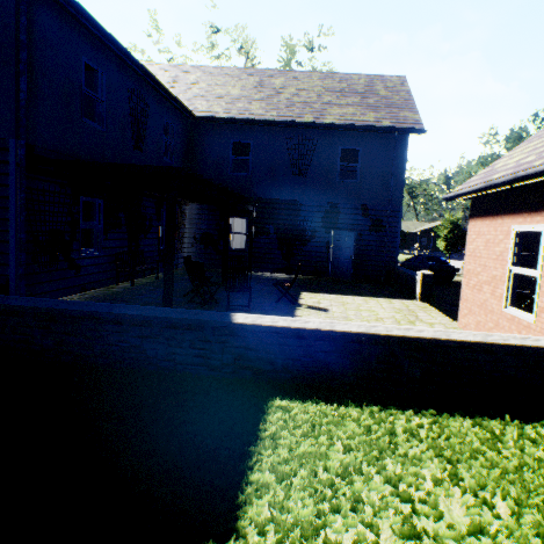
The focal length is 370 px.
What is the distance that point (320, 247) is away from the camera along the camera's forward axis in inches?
679

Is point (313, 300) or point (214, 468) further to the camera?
point (313, 300)

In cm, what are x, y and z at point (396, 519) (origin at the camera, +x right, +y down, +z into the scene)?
(91, 180, 268)

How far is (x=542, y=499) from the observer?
2908mm

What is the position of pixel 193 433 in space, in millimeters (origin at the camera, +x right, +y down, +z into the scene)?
(-771, 1600, 3805)

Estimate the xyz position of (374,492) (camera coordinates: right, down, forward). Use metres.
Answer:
(0.85, 1.81, 3.03)

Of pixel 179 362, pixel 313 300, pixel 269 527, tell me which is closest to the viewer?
pixel 269 527

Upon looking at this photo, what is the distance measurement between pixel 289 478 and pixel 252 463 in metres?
0.36

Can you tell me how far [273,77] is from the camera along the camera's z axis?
814 inches

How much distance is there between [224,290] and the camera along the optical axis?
1211 centimetres

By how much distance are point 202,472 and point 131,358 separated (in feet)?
8.59

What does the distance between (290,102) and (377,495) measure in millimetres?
18209

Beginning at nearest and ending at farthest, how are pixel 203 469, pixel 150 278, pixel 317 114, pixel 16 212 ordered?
pixel 203 469 → pixel 16 212 → pixel 150 278 → pixel 317 114

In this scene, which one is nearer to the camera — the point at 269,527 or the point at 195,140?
the point at 269,527

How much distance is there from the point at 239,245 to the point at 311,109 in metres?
12.7

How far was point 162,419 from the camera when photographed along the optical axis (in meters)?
3.97

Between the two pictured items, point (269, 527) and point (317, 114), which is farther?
point (317, 114)

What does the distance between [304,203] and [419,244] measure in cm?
5941

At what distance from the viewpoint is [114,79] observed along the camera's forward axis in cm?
1113

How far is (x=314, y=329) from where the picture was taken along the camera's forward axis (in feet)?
16.2

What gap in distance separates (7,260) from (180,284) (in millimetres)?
5223

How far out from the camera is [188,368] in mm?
5230

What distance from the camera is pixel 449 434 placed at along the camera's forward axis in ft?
12.4
